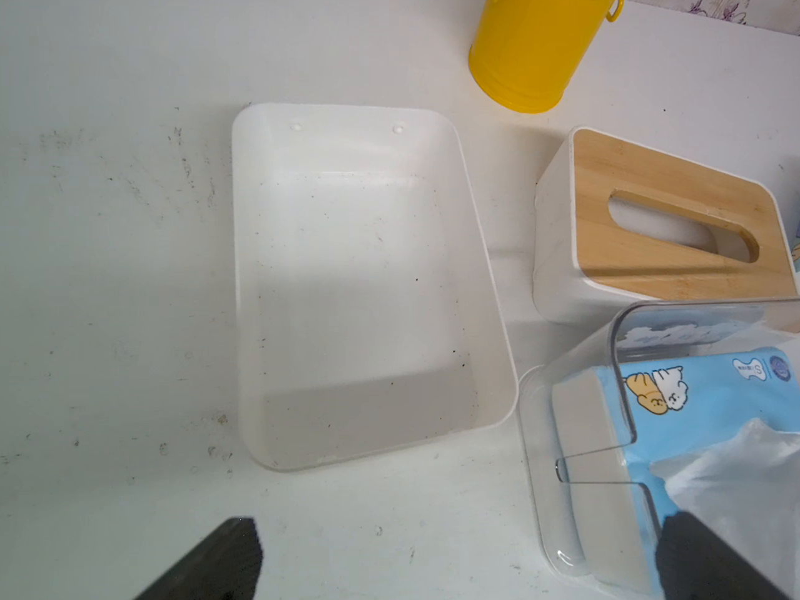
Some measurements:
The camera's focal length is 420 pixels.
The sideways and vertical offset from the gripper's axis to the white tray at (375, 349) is 0.052 m to the left and 0.053 m down.
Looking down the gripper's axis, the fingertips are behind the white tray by 0.150 m.
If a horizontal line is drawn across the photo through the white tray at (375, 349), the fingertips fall below it.
